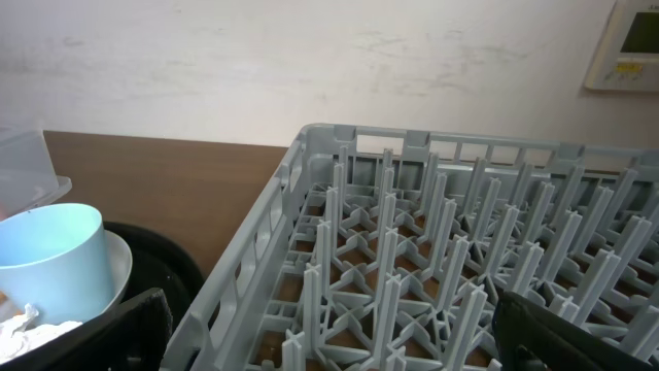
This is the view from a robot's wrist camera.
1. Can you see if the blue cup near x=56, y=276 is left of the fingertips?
yes
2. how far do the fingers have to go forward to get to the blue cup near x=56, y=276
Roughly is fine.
9 cm
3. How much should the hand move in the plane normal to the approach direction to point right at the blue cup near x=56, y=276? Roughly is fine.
17 cm left; 7 cm down
